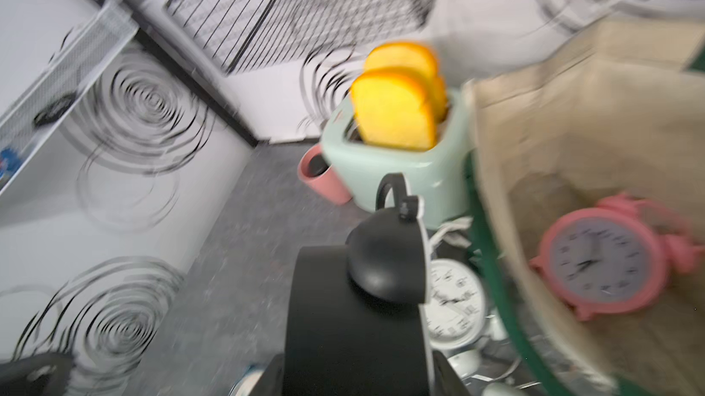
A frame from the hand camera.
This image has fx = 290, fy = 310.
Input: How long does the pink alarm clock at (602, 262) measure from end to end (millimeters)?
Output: 146 mm
